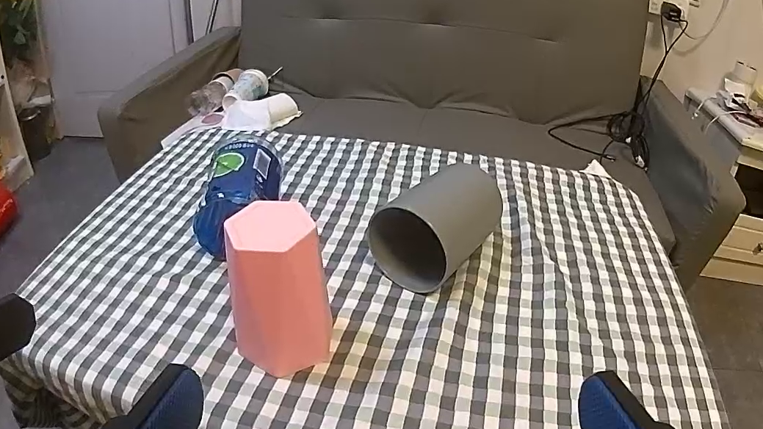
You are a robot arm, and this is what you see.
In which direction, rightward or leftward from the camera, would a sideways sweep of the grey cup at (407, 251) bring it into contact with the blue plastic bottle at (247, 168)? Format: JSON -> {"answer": "leftward"}
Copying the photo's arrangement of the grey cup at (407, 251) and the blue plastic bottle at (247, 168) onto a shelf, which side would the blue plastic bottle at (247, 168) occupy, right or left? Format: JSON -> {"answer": "left"}
